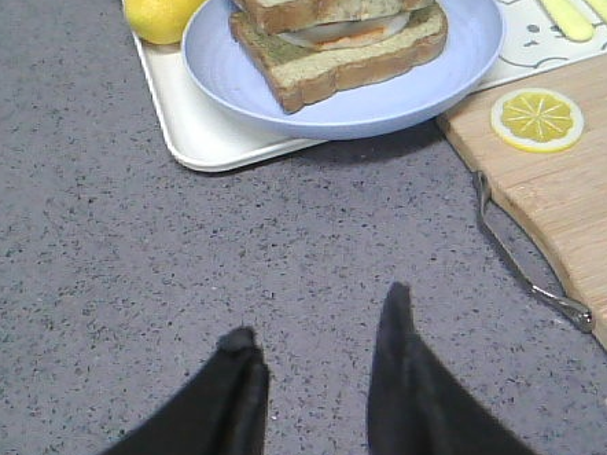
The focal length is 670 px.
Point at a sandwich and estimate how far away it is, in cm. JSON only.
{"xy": [330, 21], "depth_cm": 43.5}
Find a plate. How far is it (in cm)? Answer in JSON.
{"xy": [372, 103], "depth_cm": 45.0}
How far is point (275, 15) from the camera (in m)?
0.418
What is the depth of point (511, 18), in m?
0.527
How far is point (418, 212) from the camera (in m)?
0.410
